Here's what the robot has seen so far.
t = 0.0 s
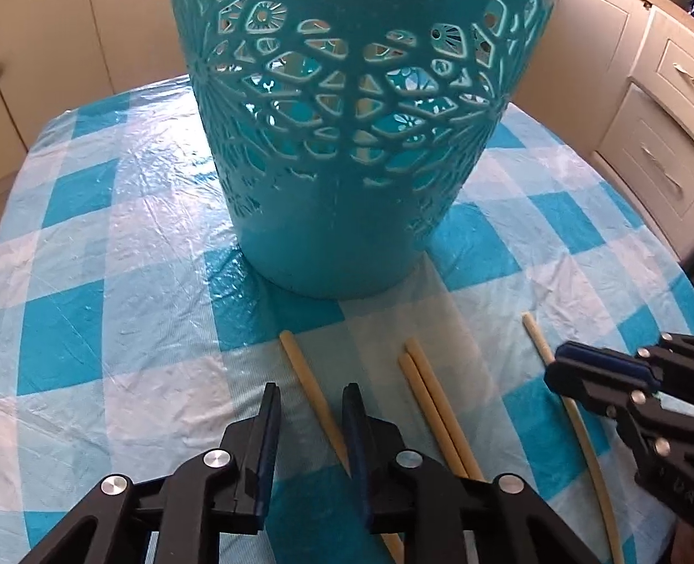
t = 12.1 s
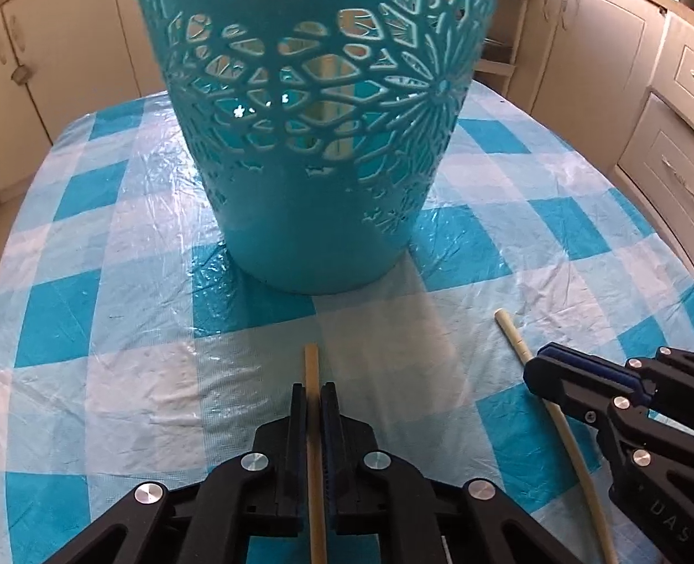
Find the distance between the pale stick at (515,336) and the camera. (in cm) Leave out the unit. 14.8
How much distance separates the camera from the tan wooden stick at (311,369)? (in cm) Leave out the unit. 13.3
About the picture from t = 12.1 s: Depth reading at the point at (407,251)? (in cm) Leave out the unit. 17.6
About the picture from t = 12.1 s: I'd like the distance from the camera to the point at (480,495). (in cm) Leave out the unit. 6.3
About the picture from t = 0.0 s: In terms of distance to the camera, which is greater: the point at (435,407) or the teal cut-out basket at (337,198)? point at (435,407)
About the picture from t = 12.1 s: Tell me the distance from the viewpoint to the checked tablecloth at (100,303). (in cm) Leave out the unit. 14.1
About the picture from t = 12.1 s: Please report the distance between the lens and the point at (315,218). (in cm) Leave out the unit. 11.2
